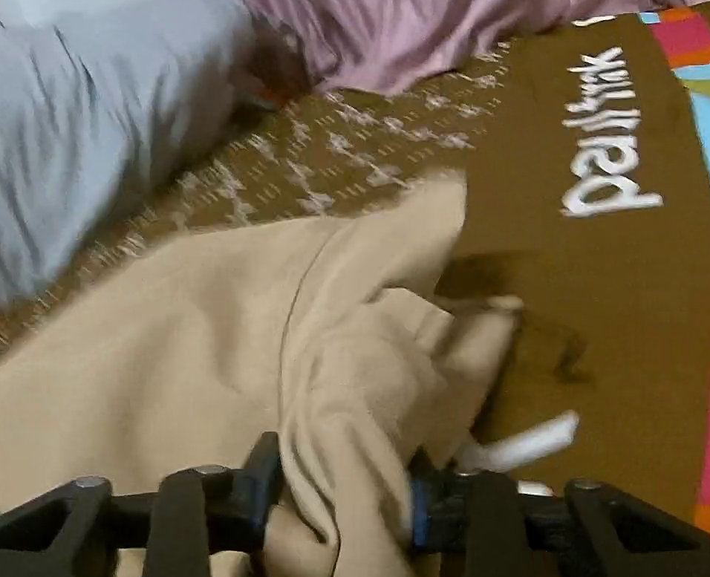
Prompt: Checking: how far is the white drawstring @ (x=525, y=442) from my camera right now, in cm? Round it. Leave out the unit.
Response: 20

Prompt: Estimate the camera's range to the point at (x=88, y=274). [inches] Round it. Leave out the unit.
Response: 25

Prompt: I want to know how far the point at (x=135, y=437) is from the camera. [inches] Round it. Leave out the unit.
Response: 6

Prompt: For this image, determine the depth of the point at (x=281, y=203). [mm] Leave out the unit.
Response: 560

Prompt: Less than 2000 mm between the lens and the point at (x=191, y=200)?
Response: yes

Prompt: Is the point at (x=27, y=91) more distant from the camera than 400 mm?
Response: yes

